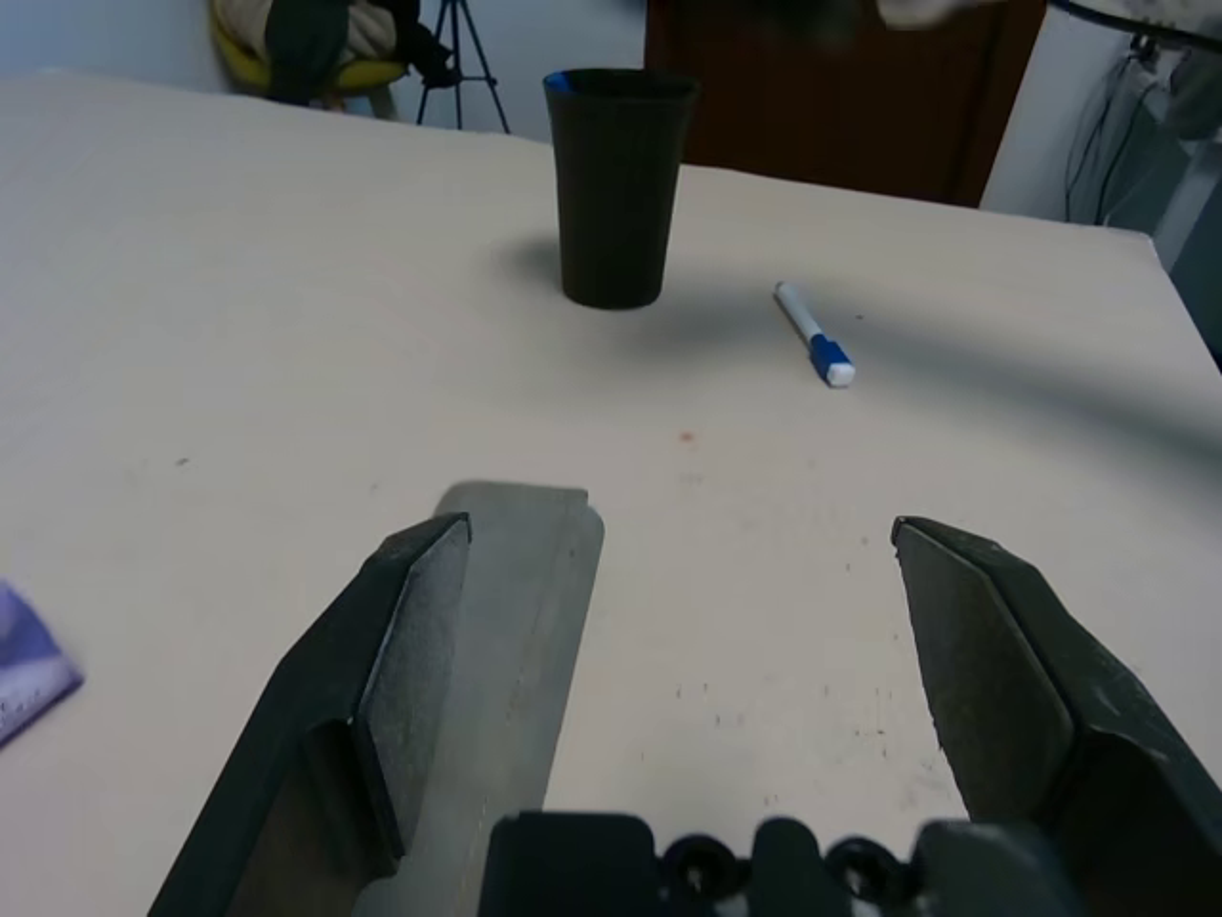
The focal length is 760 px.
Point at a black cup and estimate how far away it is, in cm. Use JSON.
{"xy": [617, 119], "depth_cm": 36.1}
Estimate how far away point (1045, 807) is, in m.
0.077
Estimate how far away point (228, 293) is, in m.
0.434
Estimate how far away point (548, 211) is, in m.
0.568
